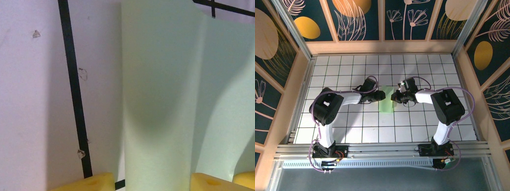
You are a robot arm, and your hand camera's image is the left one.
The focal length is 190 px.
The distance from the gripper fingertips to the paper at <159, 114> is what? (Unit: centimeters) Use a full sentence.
The gap from the gripper tips to the paper at <159, 114> is around 3.3 centimeters.
